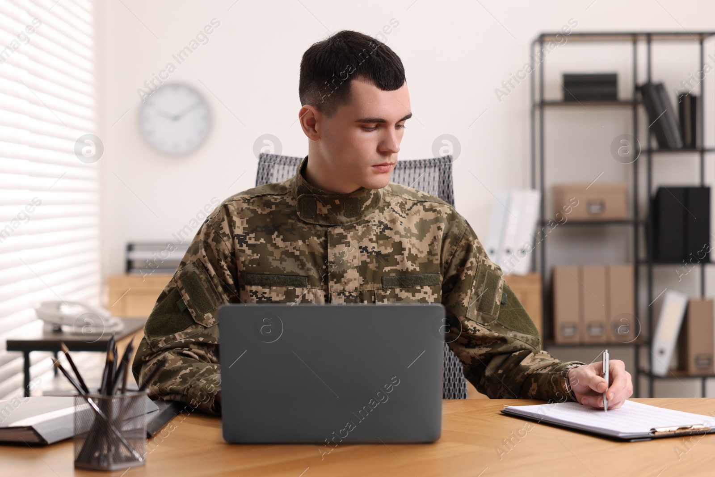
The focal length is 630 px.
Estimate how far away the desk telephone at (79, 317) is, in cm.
212.5
